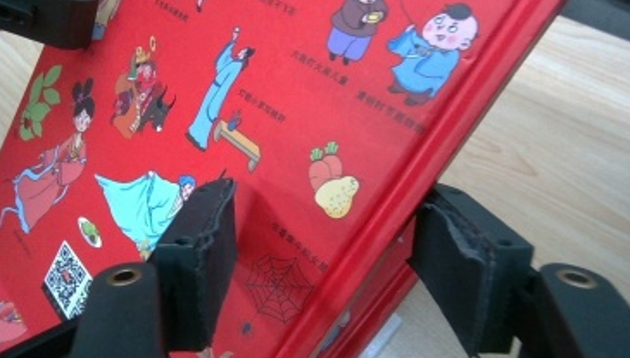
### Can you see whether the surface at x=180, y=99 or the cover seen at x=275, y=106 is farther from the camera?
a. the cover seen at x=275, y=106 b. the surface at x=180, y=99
b. the surface at x=180, y=99

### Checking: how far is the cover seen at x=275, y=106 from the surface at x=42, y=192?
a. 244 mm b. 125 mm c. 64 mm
b. 125 mm

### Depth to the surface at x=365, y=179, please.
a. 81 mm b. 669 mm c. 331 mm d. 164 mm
a. 81 mm

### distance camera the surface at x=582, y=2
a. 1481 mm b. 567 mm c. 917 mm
a. 1481 mm

